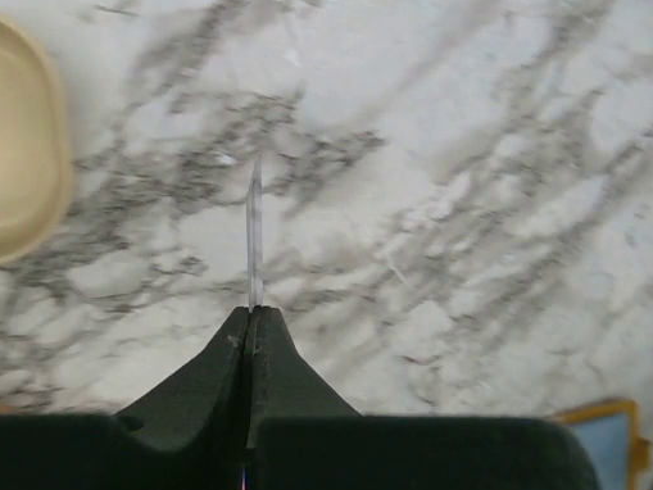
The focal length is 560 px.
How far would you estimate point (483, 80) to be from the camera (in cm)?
33.3

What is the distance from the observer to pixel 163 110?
27.0cm

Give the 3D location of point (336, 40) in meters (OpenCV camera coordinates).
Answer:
(0.005, -0.108, 0.296)

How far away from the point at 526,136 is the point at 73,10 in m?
0.264

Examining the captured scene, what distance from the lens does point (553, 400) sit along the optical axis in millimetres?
403

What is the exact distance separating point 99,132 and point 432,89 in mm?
184

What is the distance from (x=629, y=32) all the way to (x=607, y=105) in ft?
0.153

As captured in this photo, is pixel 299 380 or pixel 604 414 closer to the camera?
pixel 299 380

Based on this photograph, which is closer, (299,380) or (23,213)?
(299,380)

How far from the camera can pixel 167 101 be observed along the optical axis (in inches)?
10.64

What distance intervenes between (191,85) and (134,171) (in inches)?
2.03

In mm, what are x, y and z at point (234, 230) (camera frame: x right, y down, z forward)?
(-50, -8, 295)

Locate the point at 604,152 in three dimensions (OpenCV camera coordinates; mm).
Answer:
(180, -61, 377)

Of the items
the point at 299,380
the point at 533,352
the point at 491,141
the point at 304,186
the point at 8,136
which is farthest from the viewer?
the point at 533,352

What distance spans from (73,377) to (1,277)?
2.48 inches

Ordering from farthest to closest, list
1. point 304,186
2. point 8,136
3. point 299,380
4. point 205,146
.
point 304,186 > point 205,146 > point 8,136 > point 299,380

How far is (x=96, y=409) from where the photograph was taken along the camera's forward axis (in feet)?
0.937

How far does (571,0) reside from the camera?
346mm

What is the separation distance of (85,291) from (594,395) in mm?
358

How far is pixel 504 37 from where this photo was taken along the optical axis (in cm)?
33.4

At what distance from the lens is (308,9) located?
28.8cm

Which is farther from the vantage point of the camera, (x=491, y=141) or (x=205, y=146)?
(x=491, y=141)

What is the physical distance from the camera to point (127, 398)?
0.953ft
